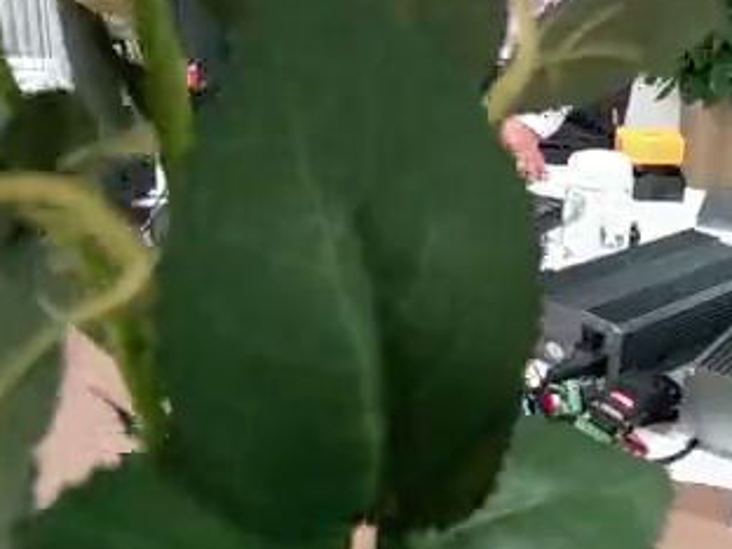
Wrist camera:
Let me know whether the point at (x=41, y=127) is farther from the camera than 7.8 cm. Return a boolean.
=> True
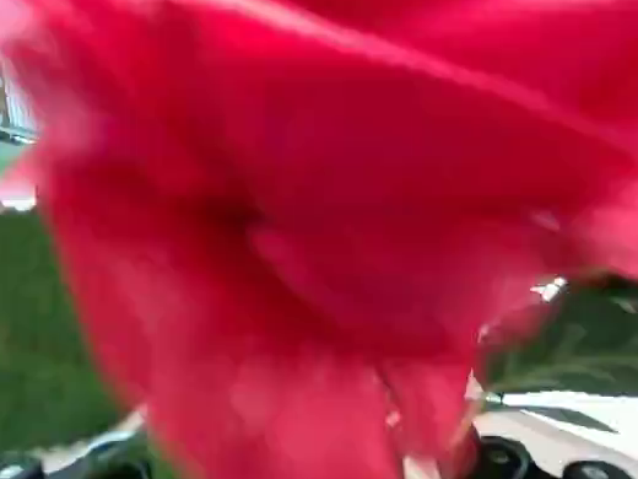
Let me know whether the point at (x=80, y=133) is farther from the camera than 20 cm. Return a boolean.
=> False
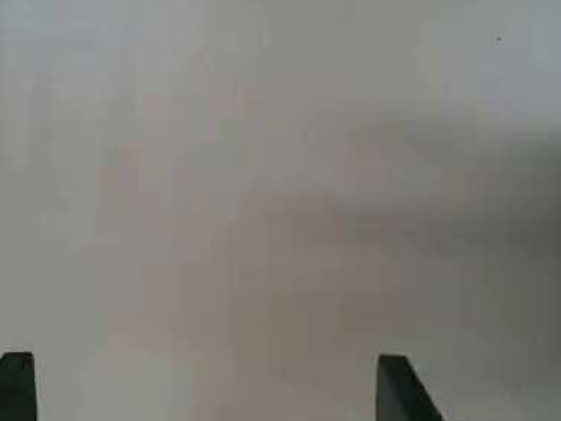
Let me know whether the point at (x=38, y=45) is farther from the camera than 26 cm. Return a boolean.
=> True
